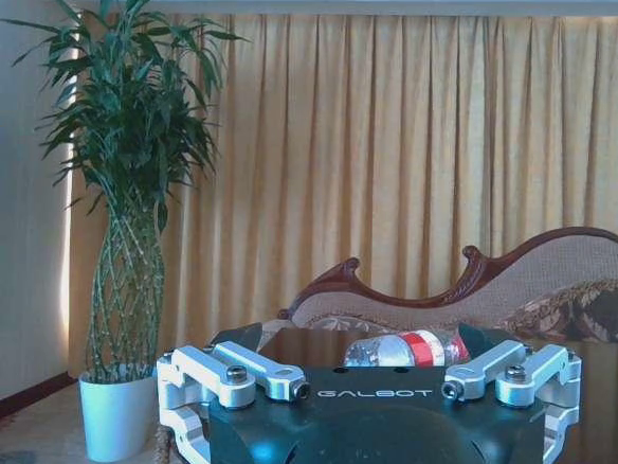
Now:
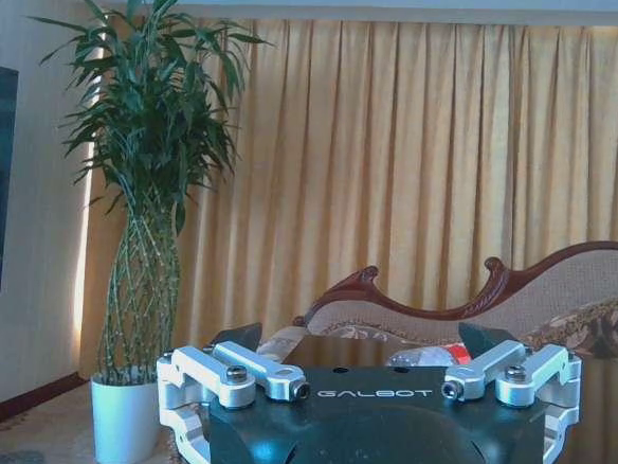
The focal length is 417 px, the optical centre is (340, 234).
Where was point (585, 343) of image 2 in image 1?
[557, 326]
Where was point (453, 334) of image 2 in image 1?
[435, 322]
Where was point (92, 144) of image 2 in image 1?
[70, 145]
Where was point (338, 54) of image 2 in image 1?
[315, 48]
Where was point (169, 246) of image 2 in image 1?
[152, 244]
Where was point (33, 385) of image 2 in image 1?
[21, 386]
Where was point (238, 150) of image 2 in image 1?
[219, 148]
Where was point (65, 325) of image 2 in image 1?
[52, 326]
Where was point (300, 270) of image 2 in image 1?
[284, 264]
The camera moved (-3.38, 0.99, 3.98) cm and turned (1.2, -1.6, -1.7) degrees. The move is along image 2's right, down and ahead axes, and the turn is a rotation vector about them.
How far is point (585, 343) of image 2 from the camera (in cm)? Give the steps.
Match in image 1: (557, 326)
Lens distortion: small
Without the rotation = (557, 326) rotated by (-1.2, 1.6, 1.7) degrees = (570, 343)
Shift in x = 570 − 585 = -15 px
Pixels from centre = 570 − 340 = 230 px
Depth = (focal length × move right − pixels from centre × move ahead) ÷ shift = (417 × (-3.38) − 230 × 3.98) ÷ (-15) = (-1409.46 − 915.4) ÷ (-15) = -2324.86 ÷ (-15) = 155.0 cm
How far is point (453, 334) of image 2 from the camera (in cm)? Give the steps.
Match in image 1: (435, 322)
Lens distortion: small
Without the rotation = (435, 322) rotated by (-1.2, 1.6, 1.7) degrees = (445, 335)
Shift in x = 445 − 453 = -8 px, too small to triangulate
Estimated depth ≈ 175.9 cm
